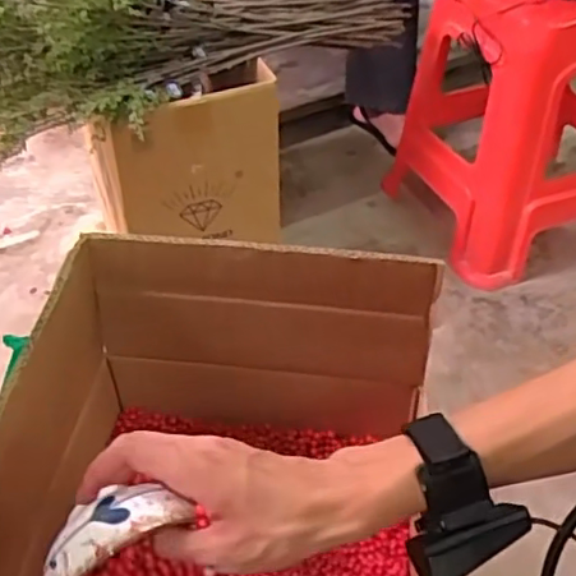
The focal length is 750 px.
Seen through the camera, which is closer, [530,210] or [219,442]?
[219,442]

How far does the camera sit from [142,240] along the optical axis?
618mm

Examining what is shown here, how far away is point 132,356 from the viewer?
729 mm

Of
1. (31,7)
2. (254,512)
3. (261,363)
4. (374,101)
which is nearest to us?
(254,512)

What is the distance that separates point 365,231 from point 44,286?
65.4 cm

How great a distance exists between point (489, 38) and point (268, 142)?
41.0cm

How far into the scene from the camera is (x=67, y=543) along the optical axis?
410 millimetres

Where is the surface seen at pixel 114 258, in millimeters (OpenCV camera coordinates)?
(-150, -25, 635)

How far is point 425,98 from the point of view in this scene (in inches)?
61.91

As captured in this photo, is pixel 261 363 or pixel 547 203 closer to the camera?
pixel 261 363

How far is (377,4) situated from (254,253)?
2.781 ft

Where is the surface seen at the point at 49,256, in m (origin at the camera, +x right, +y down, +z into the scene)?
(-0.480, -0.064, 1.473)

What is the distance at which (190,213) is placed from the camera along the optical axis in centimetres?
115.4

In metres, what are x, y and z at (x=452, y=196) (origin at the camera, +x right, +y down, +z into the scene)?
(0.324, -0.182, 1.477)

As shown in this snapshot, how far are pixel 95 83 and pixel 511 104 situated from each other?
0.671 m

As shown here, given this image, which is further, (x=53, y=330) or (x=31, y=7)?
(x=31, y=7)

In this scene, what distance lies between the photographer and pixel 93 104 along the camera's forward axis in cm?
97.9

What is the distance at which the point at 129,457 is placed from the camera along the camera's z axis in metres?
0.428

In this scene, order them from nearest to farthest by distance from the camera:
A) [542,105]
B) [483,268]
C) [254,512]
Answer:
[254,512] < [542,105] < [483,268]

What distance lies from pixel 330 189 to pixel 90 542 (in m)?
1.387

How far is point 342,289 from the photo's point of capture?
0.629 metres

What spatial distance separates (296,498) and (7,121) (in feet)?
2.389

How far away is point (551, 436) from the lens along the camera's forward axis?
419 millimetres
